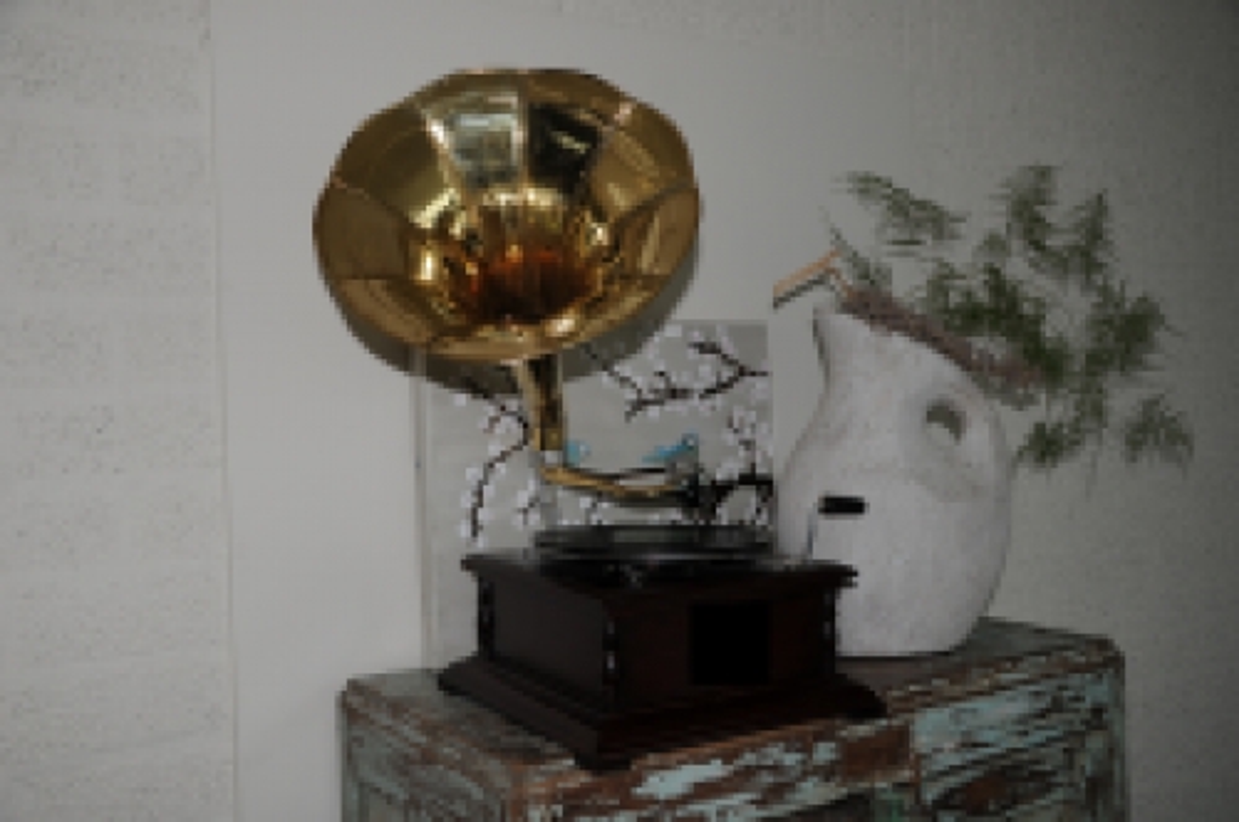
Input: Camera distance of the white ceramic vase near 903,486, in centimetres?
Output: I'd estimate 179.6 cm.
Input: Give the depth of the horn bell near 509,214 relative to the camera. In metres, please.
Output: The camera is 1.760 m from the horn bell near 509,214.
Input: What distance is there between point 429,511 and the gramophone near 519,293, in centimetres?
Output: My estimate is 28.3 cm.
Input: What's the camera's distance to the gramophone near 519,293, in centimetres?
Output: Roughly 179.0 cm.
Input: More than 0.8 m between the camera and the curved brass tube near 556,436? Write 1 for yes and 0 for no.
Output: 1
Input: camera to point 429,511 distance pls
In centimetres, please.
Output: Close to 183.3 cm.
